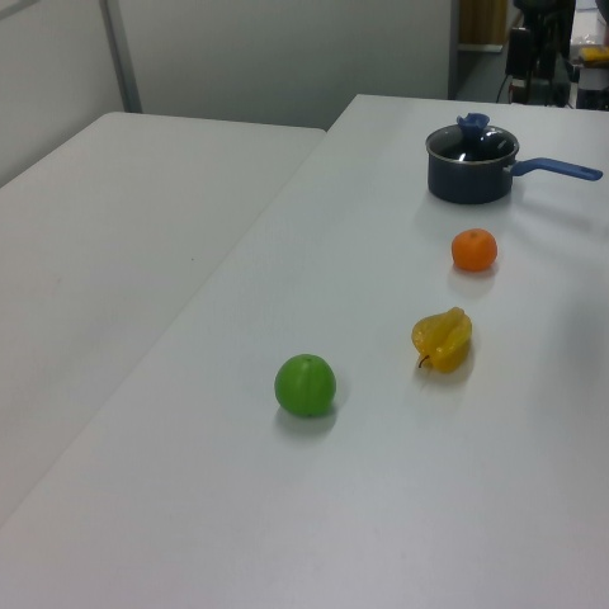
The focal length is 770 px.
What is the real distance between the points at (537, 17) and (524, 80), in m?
0.078
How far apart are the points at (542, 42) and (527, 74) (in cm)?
4.7
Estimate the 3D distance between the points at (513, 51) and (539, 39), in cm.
4.7
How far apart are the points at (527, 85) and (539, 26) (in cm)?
7.5
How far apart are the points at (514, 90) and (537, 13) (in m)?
0.099
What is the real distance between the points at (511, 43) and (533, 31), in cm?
3.3
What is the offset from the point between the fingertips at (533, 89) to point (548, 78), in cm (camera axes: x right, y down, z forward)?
2.8, -2.3, 2.4
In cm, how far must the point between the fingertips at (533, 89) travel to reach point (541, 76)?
4.3
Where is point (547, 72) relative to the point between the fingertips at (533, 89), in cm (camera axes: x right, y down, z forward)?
2.5, -2.9, 2.1
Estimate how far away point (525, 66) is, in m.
0.978
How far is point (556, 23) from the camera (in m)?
1.005
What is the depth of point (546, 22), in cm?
99.2
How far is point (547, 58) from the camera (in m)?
1.074
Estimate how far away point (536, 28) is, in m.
0.976
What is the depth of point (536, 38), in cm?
98.5
